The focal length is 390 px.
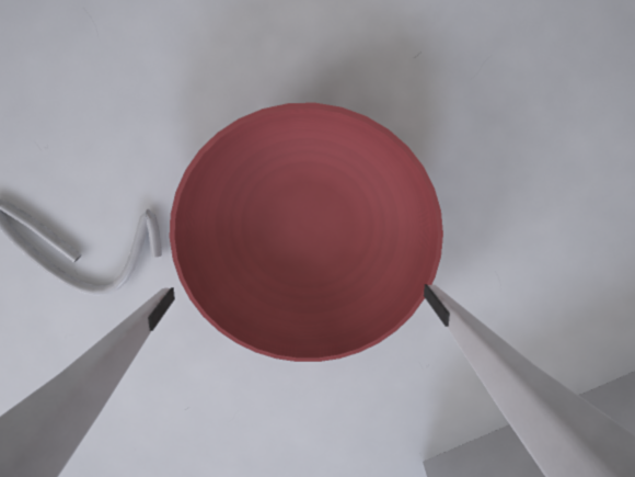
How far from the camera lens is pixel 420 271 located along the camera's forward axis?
23.3 cm

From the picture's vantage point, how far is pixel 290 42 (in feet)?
0.72

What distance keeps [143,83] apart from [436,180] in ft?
0.62

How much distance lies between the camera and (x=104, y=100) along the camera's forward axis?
231mm

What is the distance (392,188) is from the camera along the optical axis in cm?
23.3

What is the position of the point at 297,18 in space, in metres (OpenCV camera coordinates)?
(-0.011, -0.124, 0.217)

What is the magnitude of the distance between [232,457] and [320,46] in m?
0.32

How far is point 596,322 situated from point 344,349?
0.18 meters

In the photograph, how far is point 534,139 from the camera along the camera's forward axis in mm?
238

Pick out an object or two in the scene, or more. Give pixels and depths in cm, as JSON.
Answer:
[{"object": "bowl", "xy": [306, 231], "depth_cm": 25.3}]

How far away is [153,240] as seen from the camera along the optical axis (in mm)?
252

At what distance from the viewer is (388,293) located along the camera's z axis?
0.815 ft

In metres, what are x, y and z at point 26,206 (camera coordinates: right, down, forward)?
(-0.193, -0.021, 0.252)

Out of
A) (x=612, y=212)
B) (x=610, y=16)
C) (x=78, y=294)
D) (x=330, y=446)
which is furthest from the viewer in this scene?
(x=330, y=446)

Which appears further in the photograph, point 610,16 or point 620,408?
point 620,408

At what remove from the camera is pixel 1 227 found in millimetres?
250

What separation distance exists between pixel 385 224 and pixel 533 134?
0.340 feet
